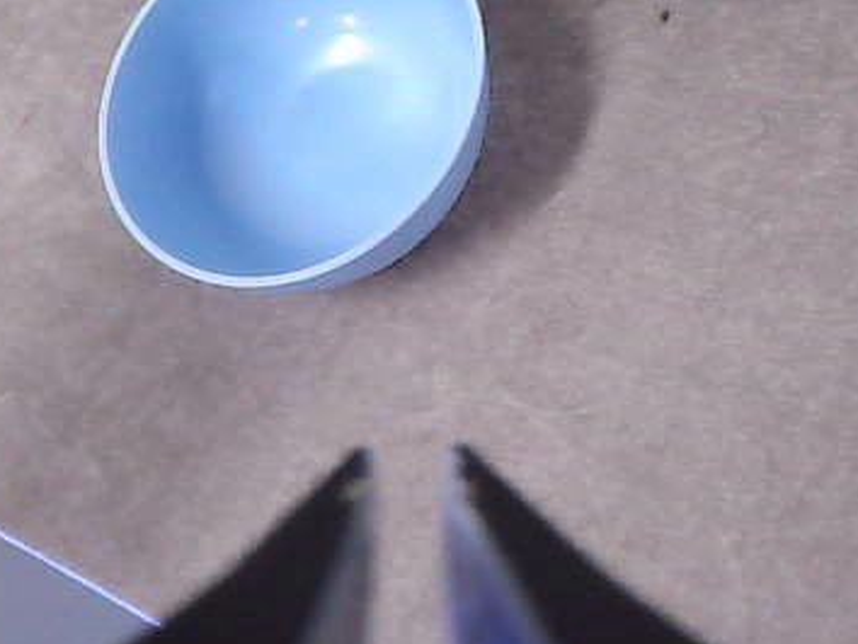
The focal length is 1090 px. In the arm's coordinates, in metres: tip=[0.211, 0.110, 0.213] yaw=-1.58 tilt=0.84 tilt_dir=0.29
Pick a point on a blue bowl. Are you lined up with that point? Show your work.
Blue bowl: at (292, 105)
Spot straight below the gripper: (626, 637)
Error right in the picture ≈ -0.109 m
Error up in the picture ≈ 0.190 m
Picture right, in the arm's axes = (cos(yaw), sin(yaw)) = (cos(-1.58), sin(-1.58)) = (-0.009, -1.000)
Picture up, in the arm's axes = (-sin(yaw), cos(yaw)) = (1.000, -0.009)
Move = error right × picture right + error up × picture up = -0.109 × (-0.009, -1.000) + 0.190 × (1.000, -0.009) = (0.191, 0.107) m
New position = tip + move = (0.211, 0.110) + (0.191, 0.107) = (0.402, 0.217) m
Distance to move = √(0.191² + 0.107²) = 0.219 m
Lined up (within 0.02 m)? 0.219 ≥ 0.02, so no
